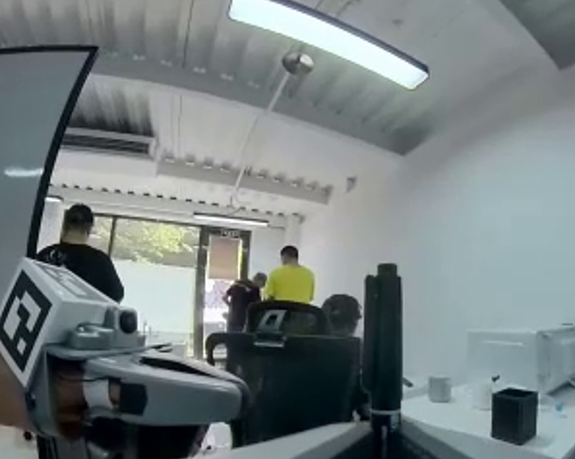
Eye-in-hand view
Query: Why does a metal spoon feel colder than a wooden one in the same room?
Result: Metal conducts heat away from your hand faster than wood does.
Query: Determine whether the surface at (496,237) is positioned farther from the camera than the surface at (177,165).
Result: No.
Query: does the slim black marker at (382,365) sit closer to the lens than the surface at (453,361) does
Result: Yes.
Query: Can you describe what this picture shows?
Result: A gripper and an upright black marker are in the foreground of a white-walled room, with an office chair and several people further back near a glass door.
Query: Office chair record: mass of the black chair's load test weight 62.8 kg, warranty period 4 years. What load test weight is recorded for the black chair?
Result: 62.8 kg
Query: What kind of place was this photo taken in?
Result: An indoor office or workshop
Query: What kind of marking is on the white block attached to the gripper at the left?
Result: It has a black-and-white square pattern, like a printed tracking tag.
